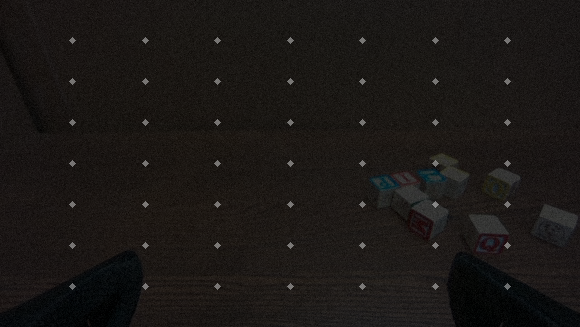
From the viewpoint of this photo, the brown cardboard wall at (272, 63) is 574 mm away.
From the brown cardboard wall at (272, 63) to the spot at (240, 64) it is 63 mm.
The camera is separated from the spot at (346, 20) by 535 mm.
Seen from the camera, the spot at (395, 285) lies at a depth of 288 mm.
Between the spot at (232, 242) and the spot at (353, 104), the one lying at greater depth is the spot at (353, 104).
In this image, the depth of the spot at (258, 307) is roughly 269 mm.
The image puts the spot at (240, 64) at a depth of 577 mm.
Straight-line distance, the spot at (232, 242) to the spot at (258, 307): 91 mm.
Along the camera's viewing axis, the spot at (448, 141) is 566 mm out.
